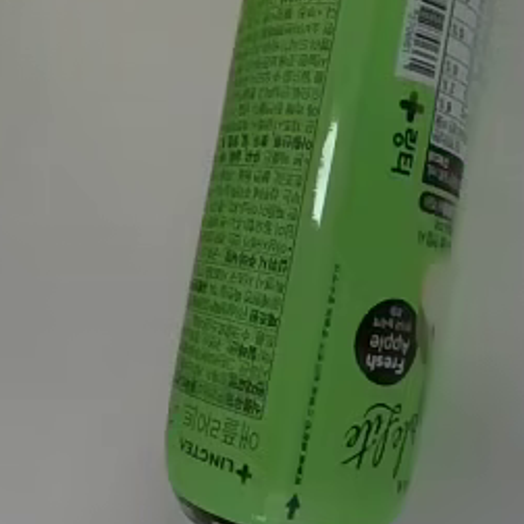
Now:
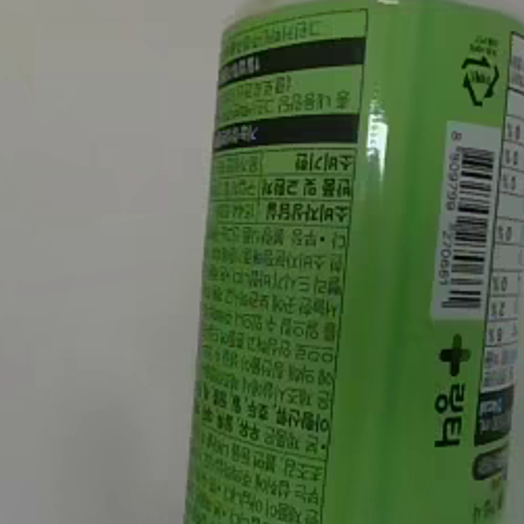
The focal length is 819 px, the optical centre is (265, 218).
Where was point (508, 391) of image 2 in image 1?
[455, 161]
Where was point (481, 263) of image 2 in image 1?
[437, 45]
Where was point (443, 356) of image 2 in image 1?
[402, 105]
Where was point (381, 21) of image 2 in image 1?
out of view
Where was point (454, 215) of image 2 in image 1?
[418, 3]
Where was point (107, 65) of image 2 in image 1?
out of view
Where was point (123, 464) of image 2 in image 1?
[147, 283]
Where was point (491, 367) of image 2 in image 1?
[440, 128]
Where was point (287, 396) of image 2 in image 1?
[284, 125]
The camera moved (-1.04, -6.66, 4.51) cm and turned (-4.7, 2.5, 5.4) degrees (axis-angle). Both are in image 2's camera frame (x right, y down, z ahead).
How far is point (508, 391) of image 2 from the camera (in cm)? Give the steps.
Match in image 1: (455, 161)
Lens distortion: small
With the camera's turn undone = (455, 161) rotated by (4.7, -2.5, -5.4) degrees = (410, 78)
Shift in y = 78 − 391 = -313 px
Pixels from centre = 78 − 218 = -140 px
Depth = (focal length × move down − pixels from centre × move ahead) ÷ shift = (819 × (-6.66) − (-140) × 4.51) ÷ (-313) = (-5454.54 − (-631.4)) ÷ (-313) = -4823.14 ÷ (-313) = 15.4 cm
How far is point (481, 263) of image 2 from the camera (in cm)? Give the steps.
Match in image 1: (437, 45)
Lens distortion: small
With the camera's turn undone = (437, 45) rotated by (4.7, -2.5, -5.4) degrees = (383, -39)
Shift in y = -39 − 263 = -302 px
Pixels from centre = -39 − 218 = -257 px
Depth = (focal length × move down − pixels from centre × move ahead) ÷ shift = (819 × (-6.66) − (-257) × 4.51) ÷ (-302) = (-5454.54 − (-1159.07)) ÷ (-302) = -4295.47 ÷ (-302) = 14.2 cm
